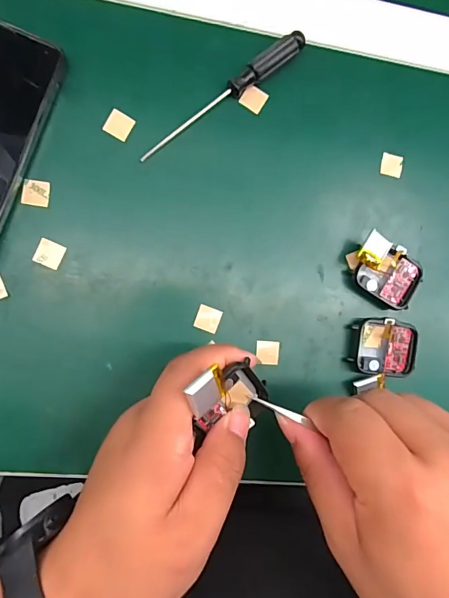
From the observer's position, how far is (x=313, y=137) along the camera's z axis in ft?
0.933

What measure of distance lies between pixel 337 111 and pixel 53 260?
8.40 inches

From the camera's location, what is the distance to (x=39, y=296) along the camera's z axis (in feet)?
0.828

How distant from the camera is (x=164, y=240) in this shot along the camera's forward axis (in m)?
0.268

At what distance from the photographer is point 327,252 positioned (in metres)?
0.287

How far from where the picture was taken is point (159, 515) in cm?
17.7

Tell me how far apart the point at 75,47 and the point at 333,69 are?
169mm

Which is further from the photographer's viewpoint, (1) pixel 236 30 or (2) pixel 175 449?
(1) pixel 236 30

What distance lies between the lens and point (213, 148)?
27.3cm

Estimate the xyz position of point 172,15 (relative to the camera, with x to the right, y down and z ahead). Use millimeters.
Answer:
(-34, -186, 274)

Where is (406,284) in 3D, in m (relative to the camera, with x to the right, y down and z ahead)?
(0.124, -0.010, 0.286)

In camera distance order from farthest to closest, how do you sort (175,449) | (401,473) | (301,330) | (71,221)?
1. (301,330)
2. (71,221)
3. (175,449)
4. (401,473)

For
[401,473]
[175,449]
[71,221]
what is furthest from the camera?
[71,221]

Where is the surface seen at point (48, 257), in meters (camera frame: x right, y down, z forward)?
(-0.108, -0.026, 0.255)

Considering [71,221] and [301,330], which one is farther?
[301,330]

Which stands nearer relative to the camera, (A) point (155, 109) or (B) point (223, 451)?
(B) point (223, 451)

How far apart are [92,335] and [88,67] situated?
16.8 centimetres

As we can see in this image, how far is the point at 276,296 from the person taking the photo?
281 millimetres

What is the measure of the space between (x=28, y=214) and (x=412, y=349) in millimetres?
263

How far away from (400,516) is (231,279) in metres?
0.163

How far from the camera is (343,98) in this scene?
0.287 meters

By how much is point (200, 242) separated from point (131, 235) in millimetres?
44

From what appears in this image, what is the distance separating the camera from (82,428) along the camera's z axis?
0.253m
